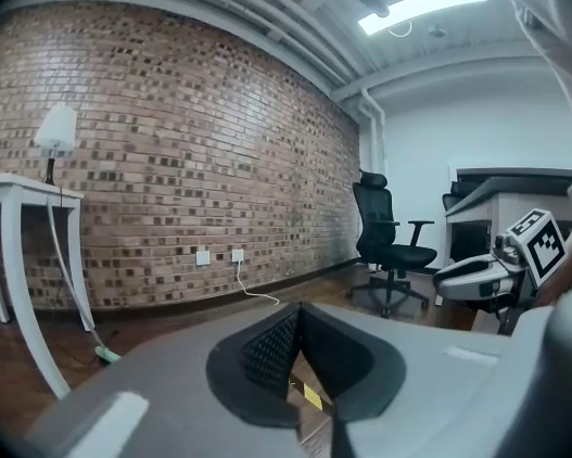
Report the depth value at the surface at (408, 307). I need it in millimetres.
1027 mm.
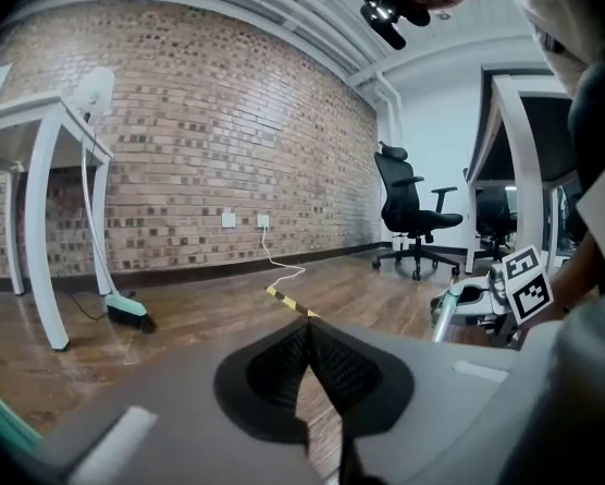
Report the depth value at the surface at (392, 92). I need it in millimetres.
1628 mm.
